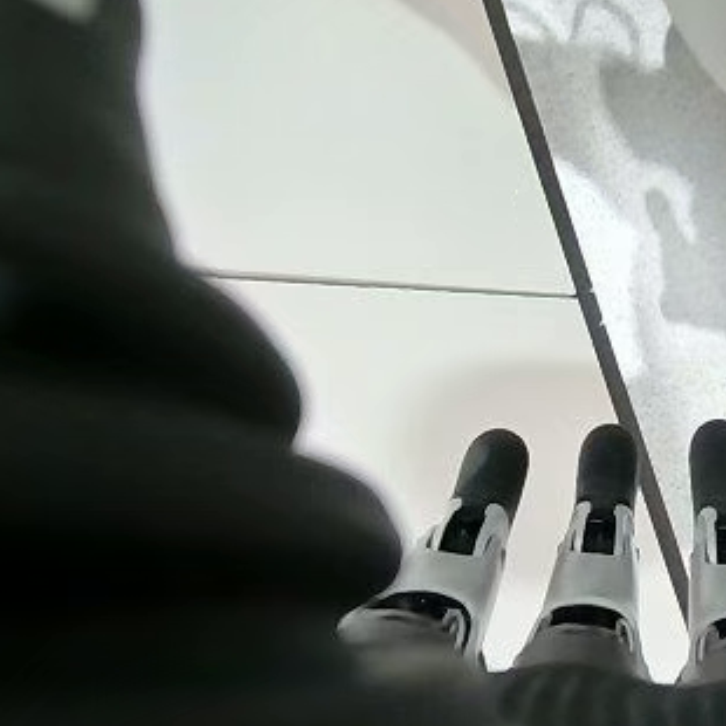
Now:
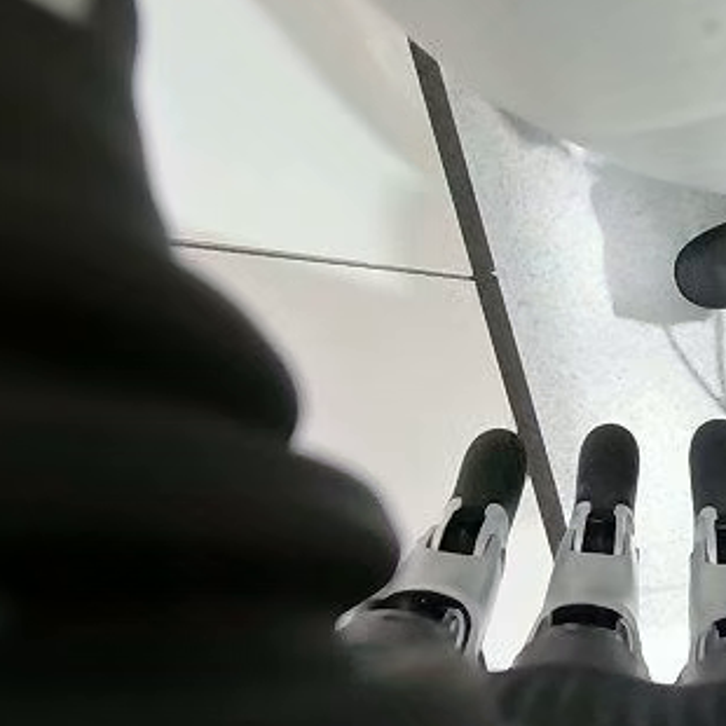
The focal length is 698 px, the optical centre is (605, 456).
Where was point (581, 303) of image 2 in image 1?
[680, 313]
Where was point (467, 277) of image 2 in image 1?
[570, 296]
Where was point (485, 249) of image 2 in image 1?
[582, 264]
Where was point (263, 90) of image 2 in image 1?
[379, 129]
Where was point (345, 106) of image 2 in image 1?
[451, 138]
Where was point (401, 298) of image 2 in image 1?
[511, 321]
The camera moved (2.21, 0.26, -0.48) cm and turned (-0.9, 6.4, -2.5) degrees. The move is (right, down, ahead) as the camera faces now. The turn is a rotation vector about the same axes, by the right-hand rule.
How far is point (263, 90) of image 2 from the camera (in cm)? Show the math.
Same point in image 1: (379, 129)
Lens distortion: small
With the camera's turn undone = (379, 129) rotated by (0.9, -6.4, 2.5) degrees = (303, 89)
Parallax in x = 303 - 263 = 40 px
Pixels from centre = 303 - 605 = -302 px
Depth = (focal length * move right - pixels from centre * move ahead) / parallax = (698 * 2.21 - (-302) * (-0.48)) / 40 = (1542.58 - 144.96) / 40 = 1397.62 / 40 = 34.9 cm
